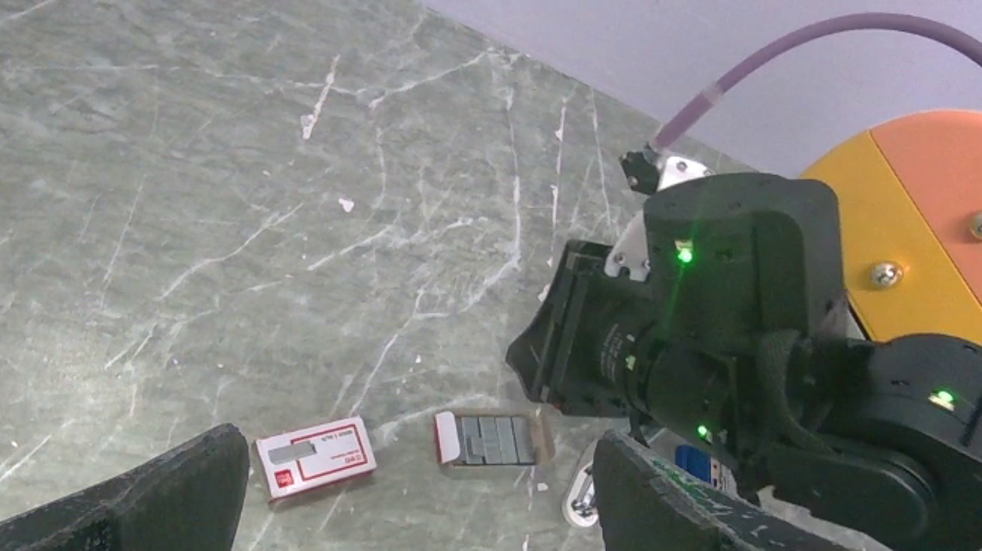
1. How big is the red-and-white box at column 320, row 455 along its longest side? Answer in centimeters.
6.8 centimeters.
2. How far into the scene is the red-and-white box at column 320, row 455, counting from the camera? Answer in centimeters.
40.1 centimeters.
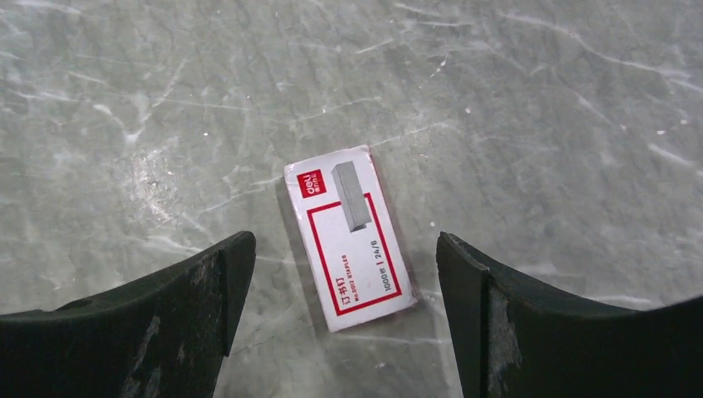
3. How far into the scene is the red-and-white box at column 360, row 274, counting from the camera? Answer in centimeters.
14.3 centimeters.
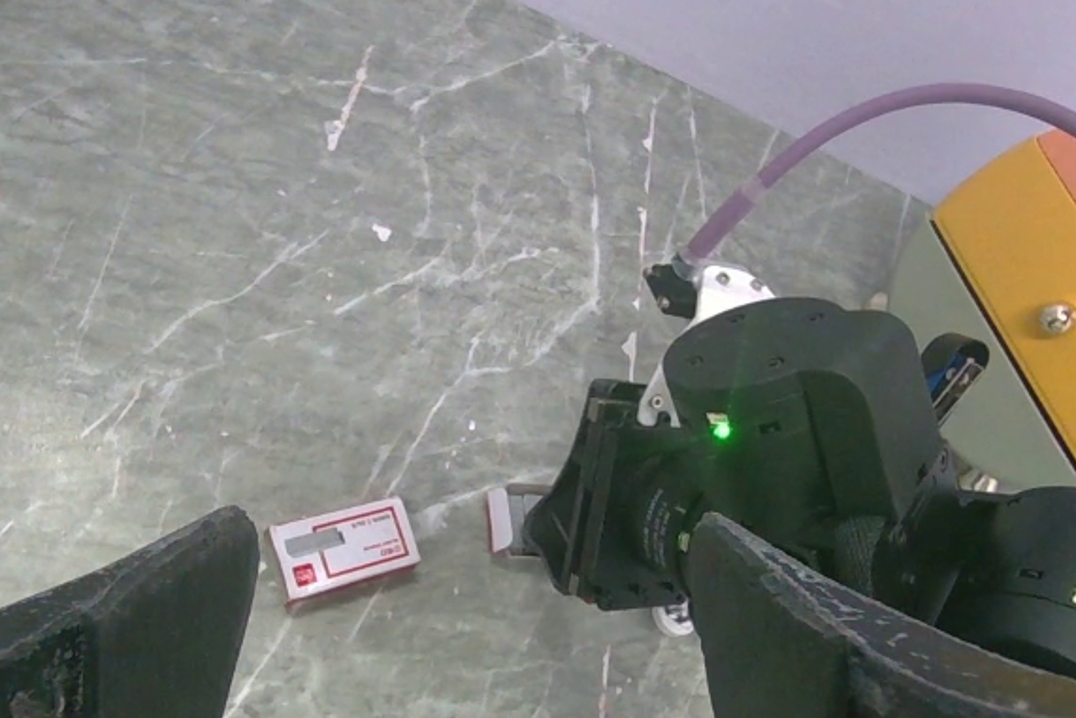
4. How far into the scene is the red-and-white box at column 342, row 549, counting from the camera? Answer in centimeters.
39.9 centimeters.
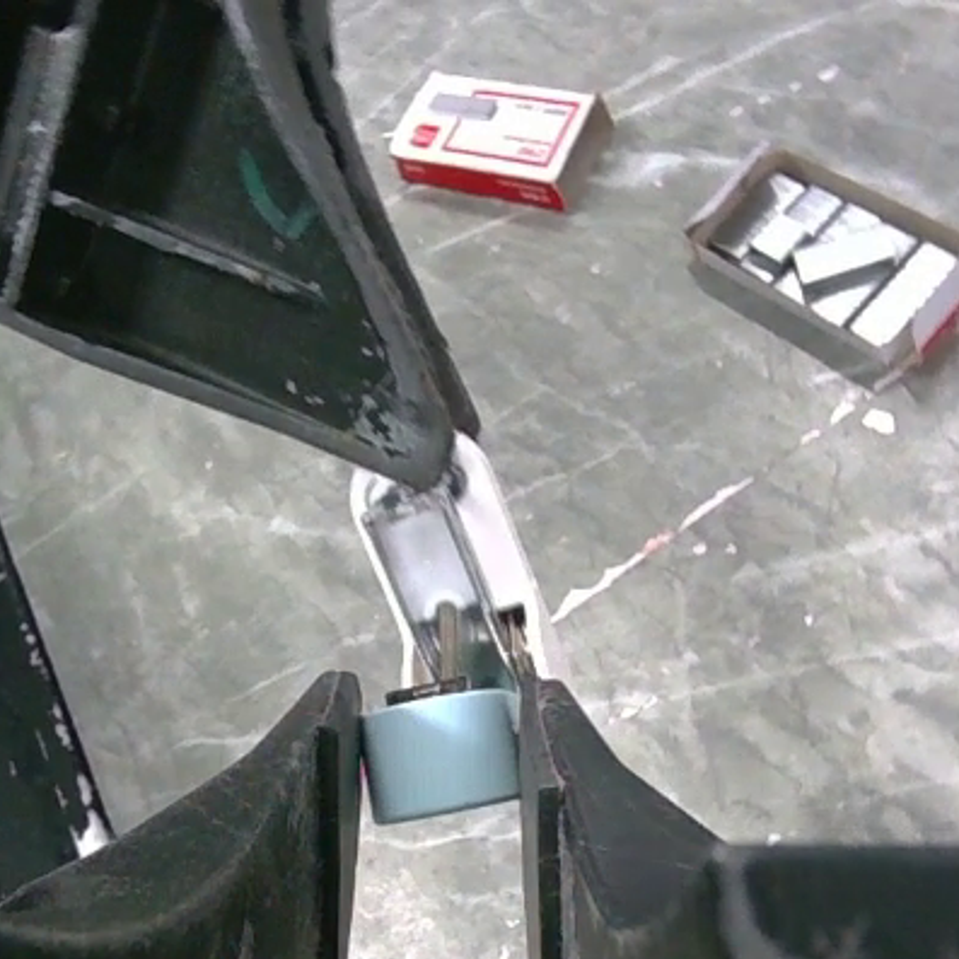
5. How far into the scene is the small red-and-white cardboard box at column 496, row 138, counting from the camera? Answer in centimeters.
35.3 centimeters.
